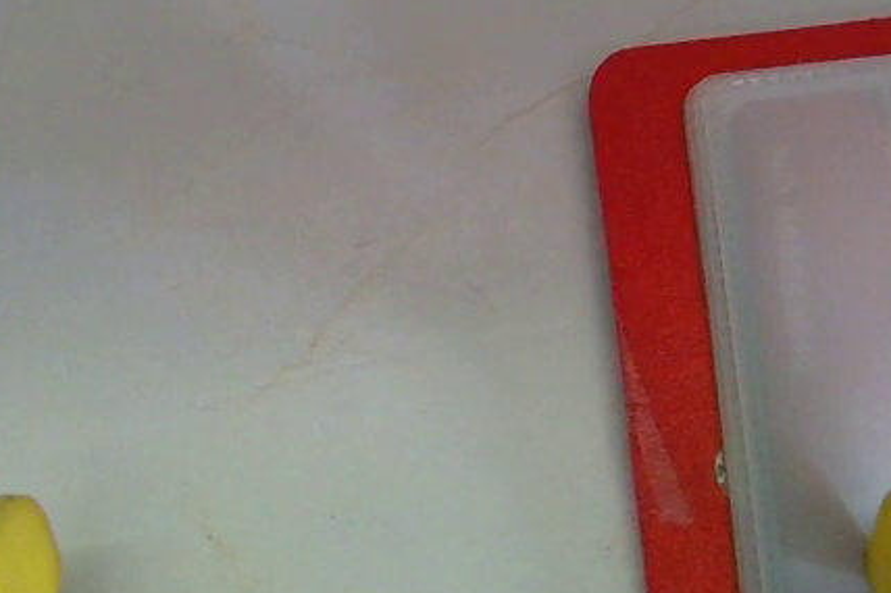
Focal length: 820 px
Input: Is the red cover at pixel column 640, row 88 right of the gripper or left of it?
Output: right
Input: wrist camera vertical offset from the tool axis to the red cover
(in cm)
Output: 4.2 up
